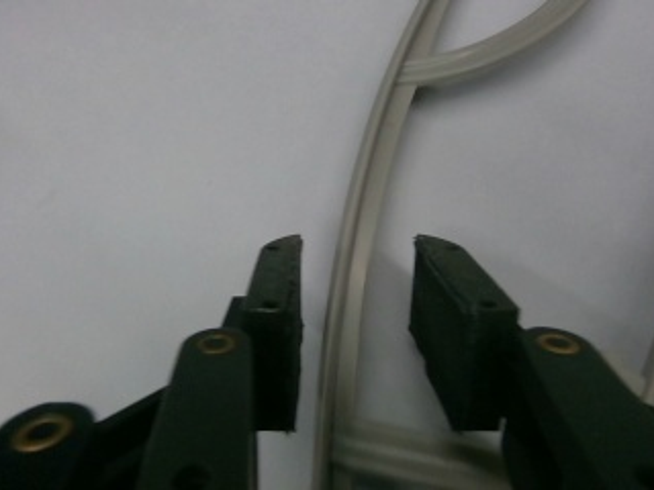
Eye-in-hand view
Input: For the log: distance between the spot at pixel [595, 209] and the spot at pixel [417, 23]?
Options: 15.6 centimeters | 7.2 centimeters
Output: 7.2 centimeters
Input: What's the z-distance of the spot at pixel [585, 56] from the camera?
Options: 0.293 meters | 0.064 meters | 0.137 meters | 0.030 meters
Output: 0.137 meters
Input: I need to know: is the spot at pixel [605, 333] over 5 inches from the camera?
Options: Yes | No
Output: No
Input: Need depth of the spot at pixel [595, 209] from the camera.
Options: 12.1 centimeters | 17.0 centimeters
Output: 12.1 centimeters
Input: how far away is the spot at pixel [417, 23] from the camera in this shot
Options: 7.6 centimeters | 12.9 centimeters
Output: 12.9 centimeters
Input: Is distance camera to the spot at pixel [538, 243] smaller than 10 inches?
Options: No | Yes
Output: Yes
